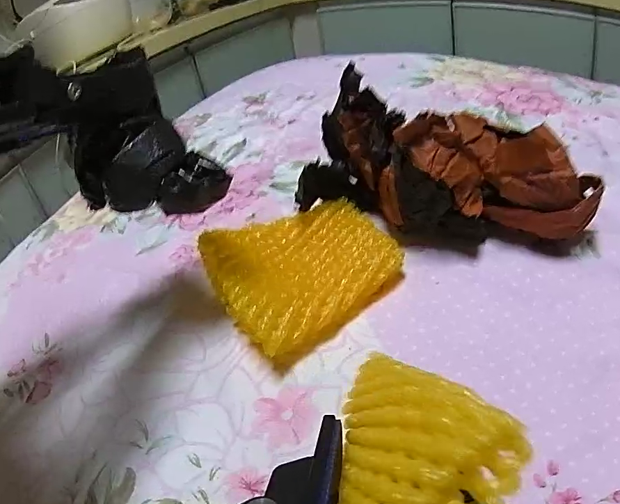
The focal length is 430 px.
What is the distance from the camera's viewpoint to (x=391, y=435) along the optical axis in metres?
0.085

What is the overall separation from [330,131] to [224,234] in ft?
0.251

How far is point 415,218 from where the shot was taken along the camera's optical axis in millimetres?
192

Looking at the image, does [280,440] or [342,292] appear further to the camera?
[342,292]

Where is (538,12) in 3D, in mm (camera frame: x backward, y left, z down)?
(-828, -521, -623)

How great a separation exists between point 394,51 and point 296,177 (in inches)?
37.36

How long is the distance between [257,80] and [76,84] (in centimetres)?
39.1

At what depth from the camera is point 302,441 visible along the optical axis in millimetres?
134

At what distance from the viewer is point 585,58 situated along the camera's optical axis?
0.837 metres

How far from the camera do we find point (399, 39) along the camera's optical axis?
1.030 meters

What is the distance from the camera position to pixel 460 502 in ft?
0.220

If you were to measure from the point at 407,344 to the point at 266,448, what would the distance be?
0.066m

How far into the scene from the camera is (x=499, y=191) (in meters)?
0.178

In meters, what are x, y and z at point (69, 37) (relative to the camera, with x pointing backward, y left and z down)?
(-0.804, 0.578, -0.525)

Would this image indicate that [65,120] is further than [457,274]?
No

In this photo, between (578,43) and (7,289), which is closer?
(7,289)

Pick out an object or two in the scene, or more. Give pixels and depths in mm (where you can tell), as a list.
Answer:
- wrapper (487, 175): 179 mm
- yellow foam fruit net (417, 482)

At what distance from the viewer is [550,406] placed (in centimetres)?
12.2
